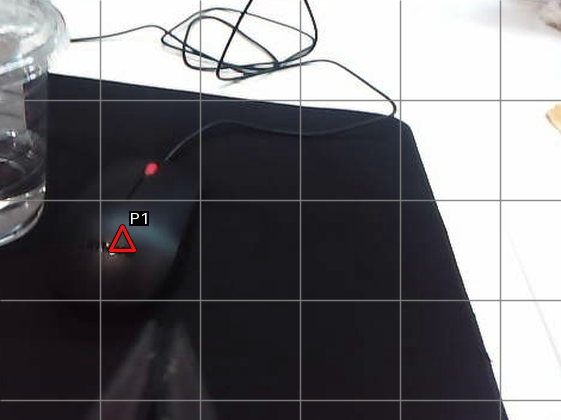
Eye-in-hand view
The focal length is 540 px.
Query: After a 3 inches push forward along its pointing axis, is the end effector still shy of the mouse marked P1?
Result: Yes.
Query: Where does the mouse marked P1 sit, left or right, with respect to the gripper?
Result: Left.
